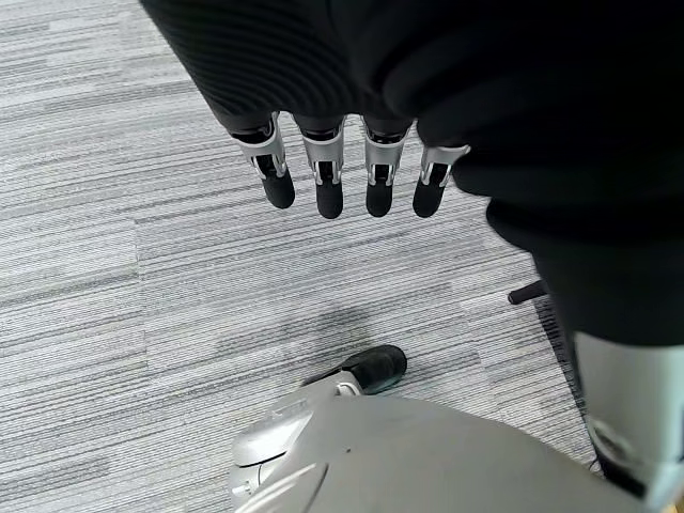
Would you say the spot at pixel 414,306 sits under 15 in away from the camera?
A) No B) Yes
A)
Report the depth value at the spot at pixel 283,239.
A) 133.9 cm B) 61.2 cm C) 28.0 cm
B)
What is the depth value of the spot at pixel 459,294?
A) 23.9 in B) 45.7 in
A)
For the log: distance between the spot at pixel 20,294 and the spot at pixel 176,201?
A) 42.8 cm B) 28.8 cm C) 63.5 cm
B)
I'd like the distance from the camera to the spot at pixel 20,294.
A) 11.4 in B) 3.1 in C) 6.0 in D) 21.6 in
D)
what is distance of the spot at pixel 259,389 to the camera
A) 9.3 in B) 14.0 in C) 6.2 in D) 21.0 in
D)
